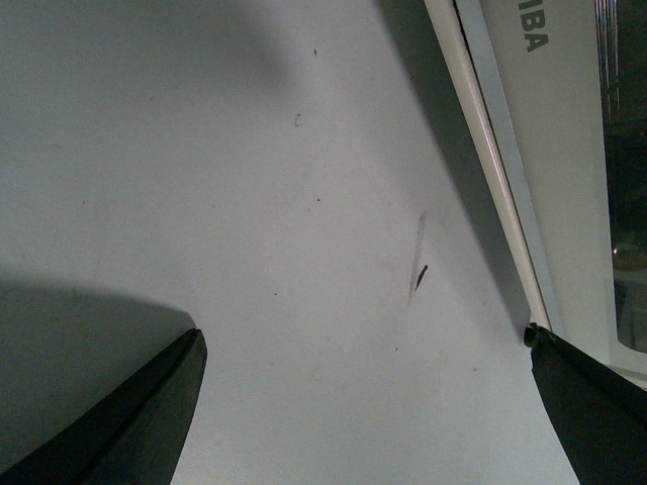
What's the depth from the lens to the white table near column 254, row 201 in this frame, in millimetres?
Around 108 millimetres.
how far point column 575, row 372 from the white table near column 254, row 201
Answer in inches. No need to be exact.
Around 3 inches.
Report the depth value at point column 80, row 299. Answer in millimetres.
Around 81 millimetres.
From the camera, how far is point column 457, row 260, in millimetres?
Around 215 millimetres.
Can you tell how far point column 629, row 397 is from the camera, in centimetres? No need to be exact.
Around 7 centimetres.
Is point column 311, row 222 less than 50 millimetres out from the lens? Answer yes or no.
No.
